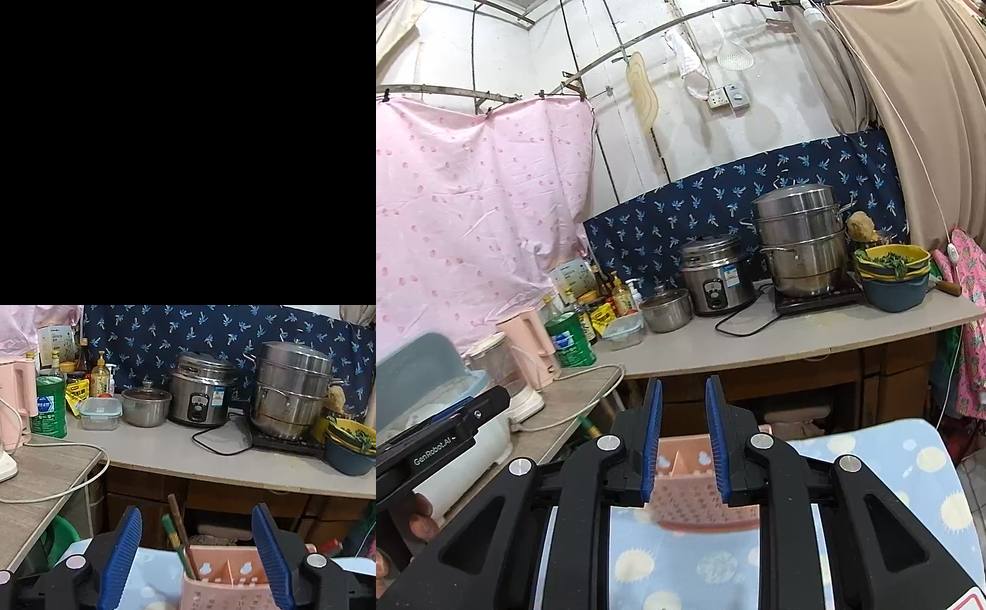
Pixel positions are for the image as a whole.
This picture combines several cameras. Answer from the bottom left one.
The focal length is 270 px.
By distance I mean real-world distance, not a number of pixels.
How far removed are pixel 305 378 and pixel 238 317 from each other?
18.04 inches

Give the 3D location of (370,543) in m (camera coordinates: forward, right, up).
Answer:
(0.882, 0.752, -0.371)

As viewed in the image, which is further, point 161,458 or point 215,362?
point 215,362

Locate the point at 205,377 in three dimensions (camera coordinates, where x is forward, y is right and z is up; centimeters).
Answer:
(91.7, 6.2, 28.4)

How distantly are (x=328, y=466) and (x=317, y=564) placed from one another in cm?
90.5

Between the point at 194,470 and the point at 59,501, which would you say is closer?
the point at 59,501

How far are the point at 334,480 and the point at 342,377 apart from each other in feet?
1.908

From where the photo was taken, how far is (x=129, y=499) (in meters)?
0.912

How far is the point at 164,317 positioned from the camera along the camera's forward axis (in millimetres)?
1065

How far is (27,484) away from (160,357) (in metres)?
0.867

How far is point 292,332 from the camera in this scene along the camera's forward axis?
3.391 ft

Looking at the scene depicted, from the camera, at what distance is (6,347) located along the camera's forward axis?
2.179ft

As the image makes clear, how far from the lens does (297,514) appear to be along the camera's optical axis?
899 millimetres

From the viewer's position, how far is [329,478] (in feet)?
2.548

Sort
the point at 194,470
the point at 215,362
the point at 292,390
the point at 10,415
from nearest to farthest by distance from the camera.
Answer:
the point at 10,415 < the point at 194,470 < the point at 292,390 < the point at 215,362

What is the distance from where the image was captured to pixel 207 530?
118.9 cm

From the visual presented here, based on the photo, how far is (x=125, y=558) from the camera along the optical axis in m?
0.097

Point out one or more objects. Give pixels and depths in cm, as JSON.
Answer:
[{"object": "pink holder", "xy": [229, 596], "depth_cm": 29.3}]
